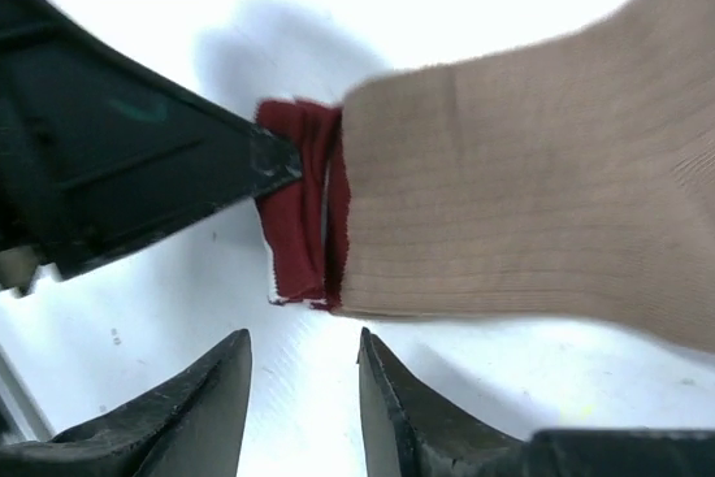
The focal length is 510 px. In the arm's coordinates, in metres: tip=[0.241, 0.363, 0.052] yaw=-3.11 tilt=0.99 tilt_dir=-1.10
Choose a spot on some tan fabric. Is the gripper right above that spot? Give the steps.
Tan fabric: at (546, 177)
Spot straight below the gripper: (369, 332)
Gap right in the image: about 0.060 m
Gap up in the image: about 0.049 m
Image right, in the arm's axes = (cos(yaw), sin(yaw)) = (cos(-3.11), sin(-3.11)) = (-1.000, -0.032)
Image up, in the arm's axes = (-sin(yaw), cos(yaw)) = (0.032, -1.000)
Move = gap right * image right + gap up * image up = 0.060 * (-1.000, -0.032) + 0.049 * (0.032, -1.000) = (-0.058, -0.051) m
Target = tip + move = (0.241, 0.363) + (-0.058, -0.051) = (0.183, 0.312) m
Distance to move = sqrt((-0.058)^2 + (-0.051)^2) = 0.077 m
Lined up (within 0.02 m)? 0.077 >= 0.02, so no
